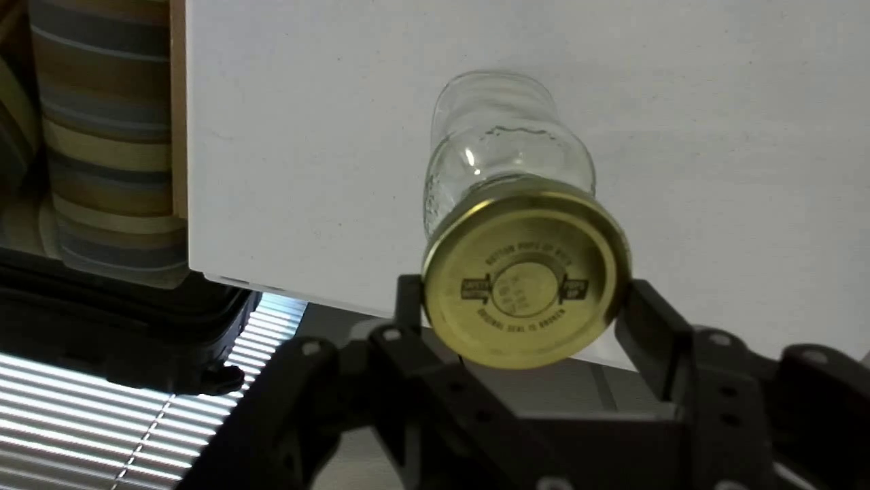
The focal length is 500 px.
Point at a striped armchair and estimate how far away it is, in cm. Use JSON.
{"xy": [85, 169], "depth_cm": 43.2}
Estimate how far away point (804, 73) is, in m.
0.332
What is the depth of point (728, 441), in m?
0.080
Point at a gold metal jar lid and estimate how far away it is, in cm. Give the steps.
Pixel: (527, 266)
Opposite edges: (430, 241), (618, 308)
Apparent span = √((618 - 430)² + (308 - 241)²) = 200 px
Real span ≈ 6.5 cm
Distance from the camera = focal length × real span / apparent span = 500 × 6.5 / 200 = 16.2 cm
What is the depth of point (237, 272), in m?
0.431
